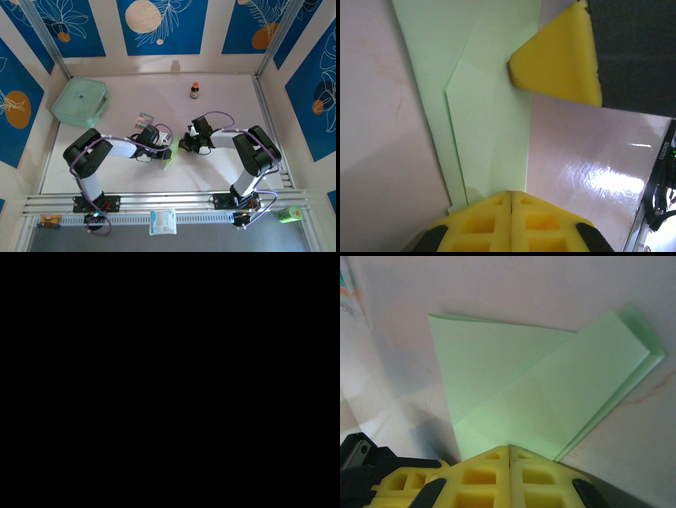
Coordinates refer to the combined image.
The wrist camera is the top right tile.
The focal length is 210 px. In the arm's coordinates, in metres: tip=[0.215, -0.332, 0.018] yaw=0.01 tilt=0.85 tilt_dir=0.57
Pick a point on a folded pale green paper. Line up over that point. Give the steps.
Folded pale green paper: at (482, 105)
Where the gripper would land: (504, 199)
Error right in the picture ~ -0.013 m
Error up in the picture ~ 0.043 m
Picture right, in the arm's axes = (cos(yaw), sin(yaw)) = (cos(0.01), sin(0.01)) = (1.000, 0.010)
Picture up, in the arm's axes = (-sin(yaw), cos(yaw)) = (-0.010, 1.000)
Move = error right * picture right + error up * picture up = -0.013 * (1.000, 0.010) + 0.043 * (-0.010, 1.000) = (-0.013, 0.043) m
New position = tip + move = (0.215, -0.332) + (-0.013, 0.043) = (0.202, -0.289) m
Length of the move = sqrt((-0.013)**2 + 0.043**2) = 0.045 m
Lined up to begin with (within 0.02 m)? 0.045 >= 0.02, so no
